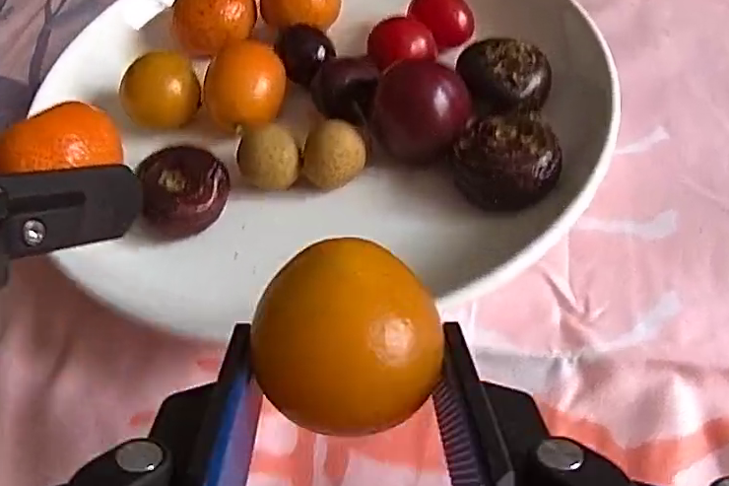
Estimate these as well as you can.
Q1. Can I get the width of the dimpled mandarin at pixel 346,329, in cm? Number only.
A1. 3.6

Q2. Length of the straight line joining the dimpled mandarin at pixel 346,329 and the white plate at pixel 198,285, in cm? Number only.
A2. 12.6

